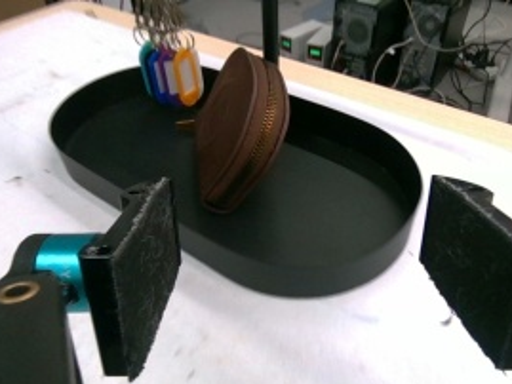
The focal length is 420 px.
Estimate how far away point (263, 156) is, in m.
0.246
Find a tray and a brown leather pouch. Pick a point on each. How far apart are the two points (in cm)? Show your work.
Tray: pixel (315, 234), depth ≈ 26.8 cm
Brown leather pouch: pixel (242, 120), depth ≈ 24.3 cm
Offset in the image plane ≈ 8.1 cm
Depth offset = 26.8 - 24.3 = 2.5 cm
Total distance = √(offset in the image plane² + depth offset²) = √(8.1² + 2.5²) = 8.5 cm
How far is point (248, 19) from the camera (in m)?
2.182
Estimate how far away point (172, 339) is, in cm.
22.0
